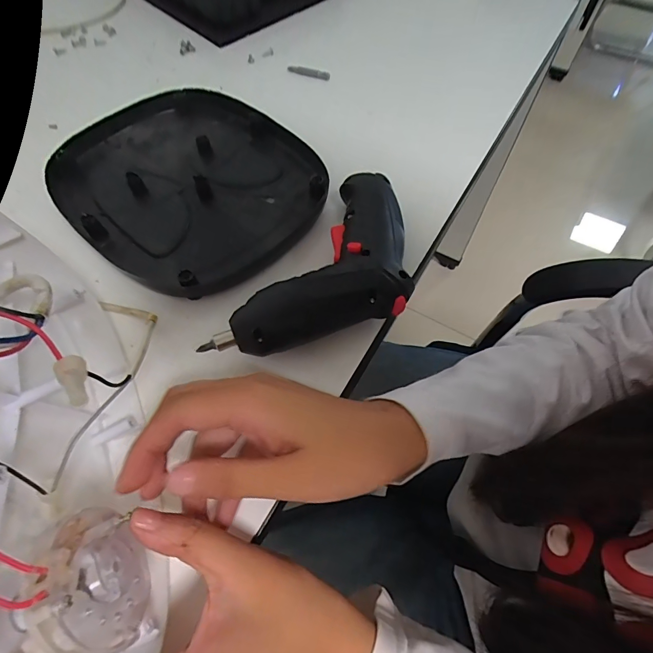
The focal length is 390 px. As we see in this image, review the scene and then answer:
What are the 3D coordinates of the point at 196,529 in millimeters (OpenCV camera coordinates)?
(-58, 91, 172)

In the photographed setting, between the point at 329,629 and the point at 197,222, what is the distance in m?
0.281

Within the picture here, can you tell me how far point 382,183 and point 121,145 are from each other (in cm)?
24.4

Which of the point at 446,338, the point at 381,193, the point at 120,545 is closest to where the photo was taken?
the point at 120,545

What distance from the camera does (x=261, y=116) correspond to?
1.178 feet

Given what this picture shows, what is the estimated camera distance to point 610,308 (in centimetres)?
27.5

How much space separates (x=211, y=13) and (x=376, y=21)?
29.5cm

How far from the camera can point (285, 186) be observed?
32.9 cm

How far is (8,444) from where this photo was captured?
0.170 m

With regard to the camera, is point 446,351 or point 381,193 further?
point 446,351

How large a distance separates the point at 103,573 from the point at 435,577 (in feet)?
1.035

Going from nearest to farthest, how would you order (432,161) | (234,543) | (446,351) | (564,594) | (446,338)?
(234,543), (564,594), (446,351), (446,338), (432,161)

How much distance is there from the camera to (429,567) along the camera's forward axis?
0.367 meters

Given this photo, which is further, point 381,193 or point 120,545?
point 381,193

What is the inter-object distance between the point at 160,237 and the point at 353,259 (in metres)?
0.156

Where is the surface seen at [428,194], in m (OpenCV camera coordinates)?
(0.380, -0.493, 1.438)

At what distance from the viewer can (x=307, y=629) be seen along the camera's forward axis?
18.4 centimetres

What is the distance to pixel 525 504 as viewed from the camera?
272 millimetres

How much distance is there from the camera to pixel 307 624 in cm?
18.5

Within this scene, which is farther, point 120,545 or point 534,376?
point 534,376

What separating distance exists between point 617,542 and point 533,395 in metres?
0.084

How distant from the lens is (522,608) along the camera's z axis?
8.99 inches

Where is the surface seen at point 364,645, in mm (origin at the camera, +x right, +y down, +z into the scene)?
(19, 162, 196)
